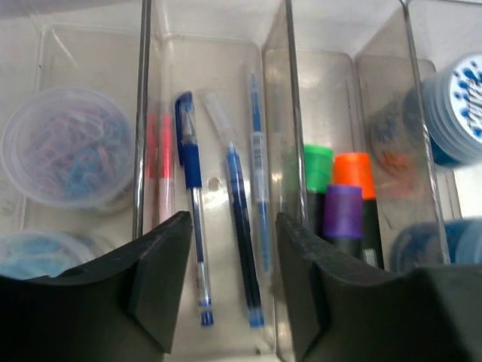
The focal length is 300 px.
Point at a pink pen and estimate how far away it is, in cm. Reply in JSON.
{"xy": [166, 173], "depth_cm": 18.7}
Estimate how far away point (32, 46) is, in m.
0.197
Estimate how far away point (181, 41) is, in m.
0.215
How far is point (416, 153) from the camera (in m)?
0.178
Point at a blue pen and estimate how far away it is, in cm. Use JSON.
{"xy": [188, 148], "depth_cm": 19.3}
